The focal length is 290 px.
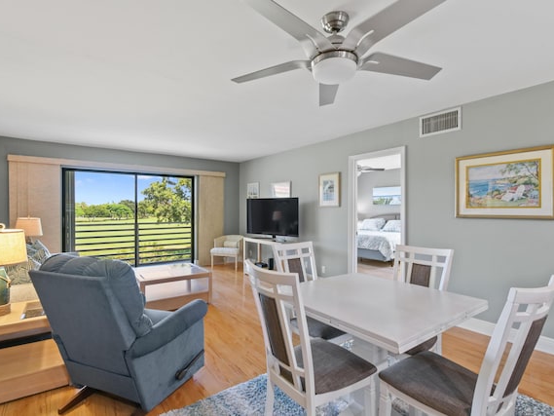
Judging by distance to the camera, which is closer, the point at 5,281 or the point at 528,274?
the point at 5,281

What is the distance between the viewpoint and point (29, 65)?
2.24 m

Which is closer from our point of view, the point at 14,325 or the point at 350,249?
the point at 14,325

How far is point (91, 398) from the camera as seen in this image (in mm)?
1931

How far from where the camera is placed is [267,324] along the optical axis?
4.89 ft

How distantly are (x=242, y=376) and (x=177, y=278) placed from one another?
1698 mm

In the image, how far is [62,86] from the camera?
2.61m

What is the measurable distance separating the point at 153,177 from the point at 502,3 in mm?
5824

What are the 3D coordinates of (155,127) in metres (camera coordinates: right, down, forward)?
(-1.66, -1.10, 3.95)

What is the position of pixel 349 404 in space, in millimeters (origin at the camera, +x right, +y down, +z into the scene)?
(458, 1255, 1888)

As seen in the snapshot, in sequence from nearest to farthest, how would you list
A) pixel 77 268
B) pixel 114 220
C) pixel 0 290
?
pixel 77 268 < pixel 0 290 < pixel 114 220

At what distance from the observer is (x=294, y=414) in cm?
182

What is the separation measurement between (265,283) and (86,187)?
5290mm

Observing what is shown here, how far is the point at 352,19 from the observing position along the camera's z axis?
68.9 inches

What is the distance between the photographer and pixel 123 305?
1583 millimetres

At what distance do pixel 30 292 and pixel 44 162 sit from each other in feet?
9.61

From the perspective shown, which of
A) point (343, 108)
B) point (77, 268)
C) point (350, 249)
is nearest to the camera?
point (77, 268)

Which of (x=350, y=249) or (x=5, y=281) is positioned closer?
(x=5, y=281)

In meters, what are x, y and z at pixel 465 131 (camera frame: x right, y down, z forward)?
(1.99, -0.81, 3.17)

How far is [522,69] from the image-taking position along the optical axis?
240 cm

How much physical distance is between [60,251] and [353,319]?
5.23 metres

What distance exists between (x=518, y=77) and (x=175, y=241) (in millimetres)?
5980

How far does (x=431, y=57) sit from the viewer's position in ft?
7.13
